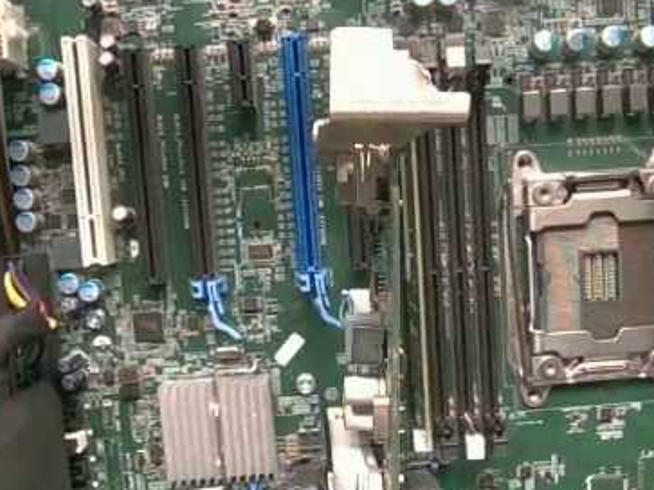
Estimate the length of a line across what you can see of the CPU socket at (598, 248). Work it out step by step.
Real size ≈ 8.4 cm
Opposite edges: (594, 172), (607, 381)
Size in pixels = √((607 - 594)² + (381 - 172)²) = 209 px
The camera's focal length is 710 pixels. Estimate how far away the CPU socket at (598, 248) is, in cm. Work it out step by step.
Depth = focal length × real size / size in pixels = 710 × 8.4 / 209 = 28.5 cm
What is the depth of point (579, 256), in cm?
28.1
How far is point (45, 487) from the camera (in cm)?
24.4
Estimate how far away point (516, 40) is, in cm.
27.6
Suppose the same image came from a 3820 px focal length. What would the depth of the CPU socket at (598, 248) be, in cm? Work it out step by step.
Depth = focal length × real size / size in pixels = 3820 × 8.4 / 209 = 153.5 cm
